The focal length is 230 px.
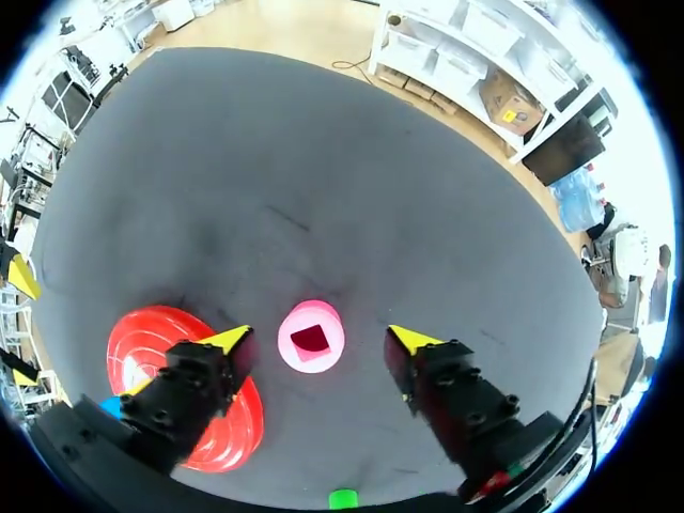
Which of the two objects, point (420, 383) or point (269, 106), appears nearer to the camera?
point (420, 383)

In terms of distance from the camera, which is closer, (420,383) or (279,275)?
(420,383)

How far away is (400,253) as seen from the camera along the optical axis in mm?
167

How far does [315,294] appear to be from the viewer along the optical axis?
0.161 metres

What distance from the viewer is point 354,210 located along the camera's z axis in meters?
0.172

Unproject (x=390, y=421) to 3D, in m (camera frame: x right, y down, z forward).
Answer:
(0.051, 0.143, 0.142)

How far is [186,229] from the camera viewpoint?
16.9cm

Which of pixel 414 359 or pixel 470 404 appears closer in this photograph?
pixel 470 404

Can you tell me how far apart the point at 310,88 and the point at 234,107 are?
83mm

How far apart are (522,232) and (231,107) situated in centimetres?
33.4

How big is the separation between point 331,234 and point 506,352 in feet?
0.662

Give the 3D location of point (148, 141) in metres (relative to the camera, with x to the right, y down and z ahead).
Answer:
(-0.221, -0.132, 0.186)

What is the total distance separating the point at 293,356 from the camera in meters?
0.105

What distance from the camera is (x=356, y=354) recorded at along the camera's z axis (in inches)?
6.05

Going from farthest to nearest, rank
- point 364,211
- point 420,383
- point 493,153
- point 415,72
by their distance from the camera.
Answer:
point 493,153 → point 415,72 → point 364,211 → point 420,383

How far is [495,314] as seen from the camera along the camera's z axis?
157 millimetres

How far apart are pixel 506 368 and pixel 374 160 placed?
0.238 meters

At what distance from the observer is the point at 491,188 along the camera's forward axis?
0.178 m

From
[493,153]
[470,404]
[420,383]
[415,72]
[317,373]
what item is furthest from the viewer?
[493,153]

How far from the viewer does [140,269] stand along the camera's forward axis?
0.530 ft

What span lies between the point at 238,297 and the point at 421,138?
0.215m

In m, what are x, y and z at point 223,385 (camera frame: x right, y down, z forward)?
(-0.039, 0.050, 0.066)

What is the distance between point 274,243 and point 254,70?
225mm
